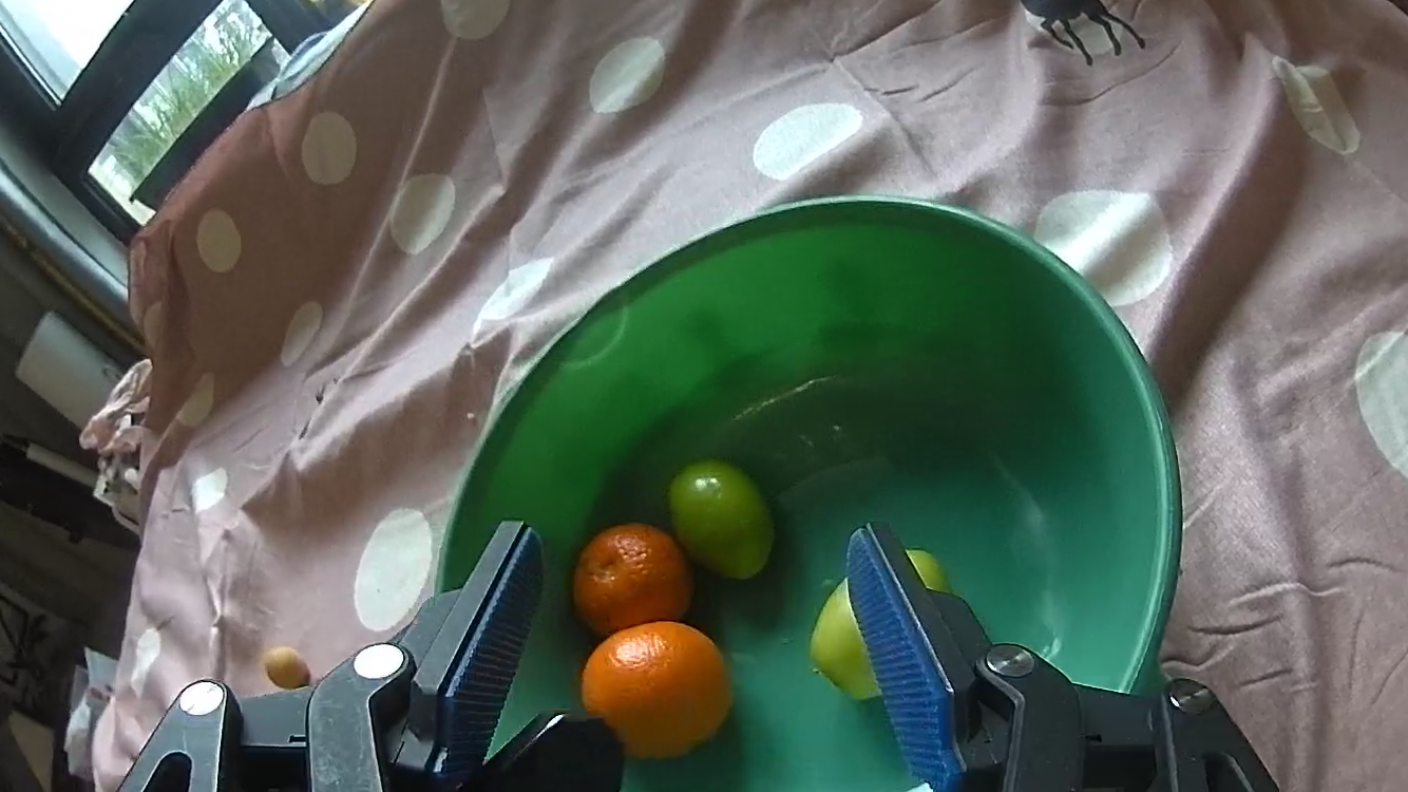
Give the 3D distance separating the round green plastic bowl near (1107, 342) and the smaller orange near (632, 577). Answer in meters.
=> 0.160 m
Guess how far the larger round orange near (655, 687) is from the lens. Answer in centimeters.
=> 17.6 cm
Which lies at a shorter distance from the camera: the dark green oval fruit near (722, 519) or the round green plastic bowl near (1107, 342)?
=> The round green plastic bowl
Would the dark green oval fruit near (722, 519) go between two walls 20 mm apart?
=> Nope
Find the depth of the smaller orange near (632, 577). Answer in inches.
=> 8.2 in
